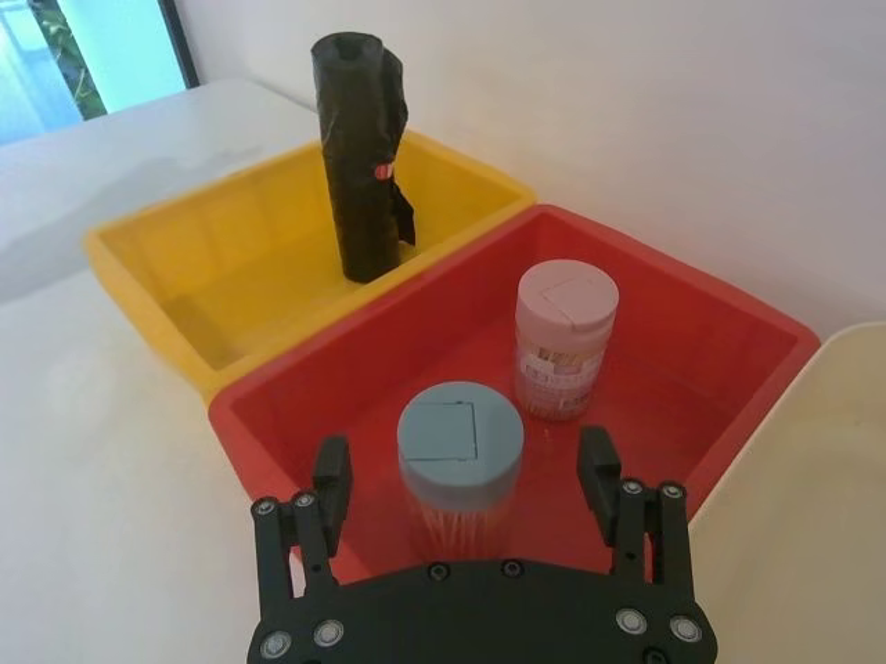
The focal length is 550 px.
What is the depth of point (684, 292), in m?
0.293
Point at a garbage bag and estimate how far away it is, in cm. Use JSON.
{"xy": [363, 154], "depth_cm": 32.2}
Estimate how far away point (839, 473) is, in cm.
28.1
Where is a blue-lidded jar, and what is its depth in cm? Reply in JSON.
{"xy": [461, 435], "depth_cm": 20.7}
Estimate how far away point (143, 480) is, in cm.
28.9
